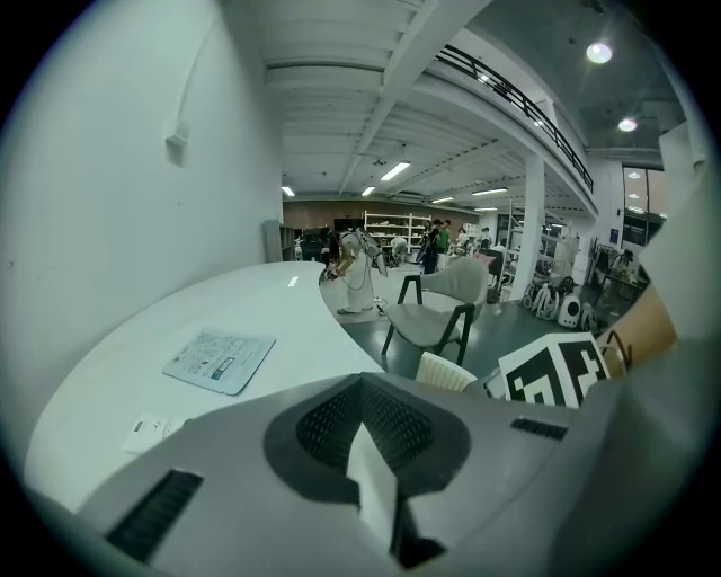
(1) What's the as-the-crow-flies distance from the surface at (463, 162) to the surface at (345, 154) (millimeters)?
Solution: 2454
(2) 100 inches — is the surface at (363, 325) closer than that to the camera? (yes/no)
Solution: Yes
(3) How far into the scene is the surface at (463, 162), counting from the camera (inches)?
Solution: 106.5
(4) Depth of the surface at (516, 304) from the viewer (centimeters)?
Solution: 236.6
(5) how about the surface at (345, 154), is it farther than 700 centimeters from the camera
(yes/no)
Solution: No
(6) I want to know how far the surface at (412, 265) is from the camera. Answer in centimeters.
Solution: 495.0
